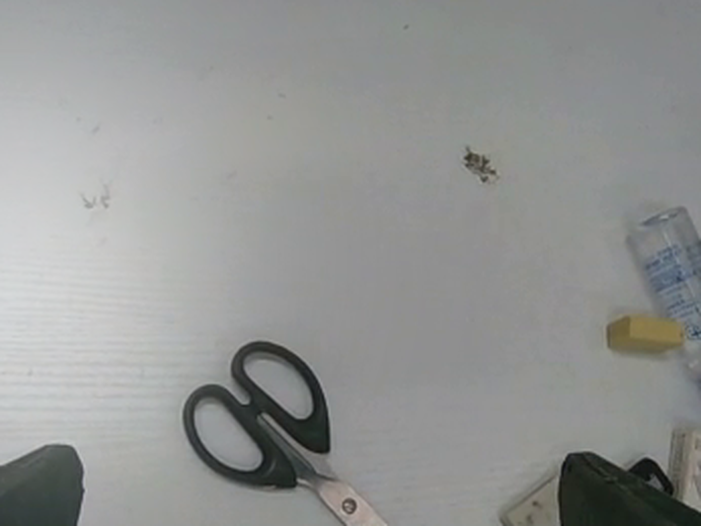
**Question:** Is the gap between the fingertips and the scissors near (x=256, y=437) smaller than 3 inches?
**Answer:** nope

